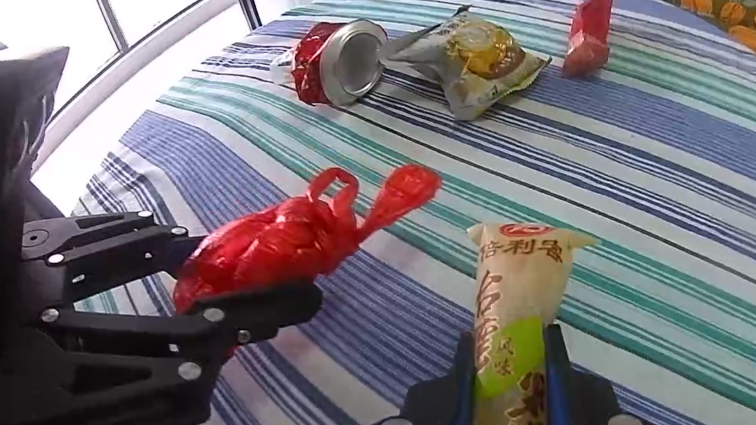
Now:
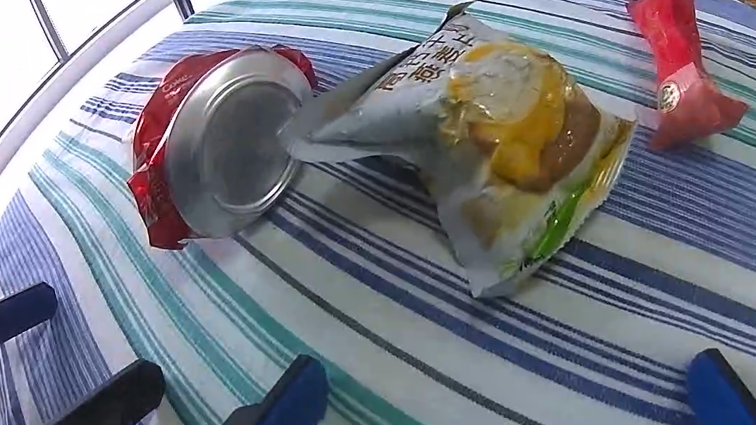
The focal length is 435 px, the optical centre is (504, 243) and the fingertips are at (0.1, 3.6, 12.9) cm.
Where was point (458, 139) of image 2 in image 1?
[454, 57]
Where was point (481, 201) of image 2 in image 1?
[461, 81]
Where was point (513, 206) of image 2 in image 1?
[475, 83]
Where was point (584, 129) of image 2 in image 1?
[516, 59]
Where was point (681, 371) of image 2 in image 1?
[547, 152]
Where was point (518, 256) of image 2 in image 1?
[476, 103]
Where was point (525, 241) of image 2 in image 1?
[479, 98]
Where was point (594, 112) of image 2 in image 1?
[522, 52]
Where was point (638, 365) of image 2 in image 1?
[527, 148]
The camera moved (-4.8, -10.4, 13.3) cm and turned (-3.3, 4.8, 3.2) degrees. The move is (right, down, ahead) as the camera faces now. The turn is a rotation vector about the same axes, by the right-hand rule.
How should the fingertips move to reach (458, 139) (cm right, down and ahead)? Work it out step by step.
Same point in image 1: (454, 57)
Lens distortion: too large to triangulate
Estimated depth ~ 11.6 cm
Right of the camera = (x - centre x) * depth / focal length = (458 - 504) * 11.6 / 435 = -1.2 cm
Down from the camera = (y - centre y) * depth / focal length = (139 - 243) * 11.6 / 435 = -2.8 cm
Offset = (right, down, depth) - fingertips = (-1.2, -2.8, 11.6) - (0.1, 3.6, 12.9) = (-1.3, -6.4, -1.3) cm
Between the fingers? no
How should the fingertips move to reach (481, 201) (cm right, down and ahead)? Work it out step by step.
Same point in image 1: (461, 81)
Lens distortion: too large to triangulate
Estimated depth ~ 12.0 cm
Right of the camera = (x - centre x) * depth / focal length = (481 - 504) * 12.0 / 435 = -0.6 cm
Down from the camera = (y - centre y) * depth / focal length = (201 - 243) * 12.0 / 435 = -1.2 cm
Offset = (right, down, depth) - fingertips = (-0.6, -1.2, 12.0) - (0.1, 3.6, 12.9) = (-0.7, -4.8, -0.9) cm
Between the fingers? no
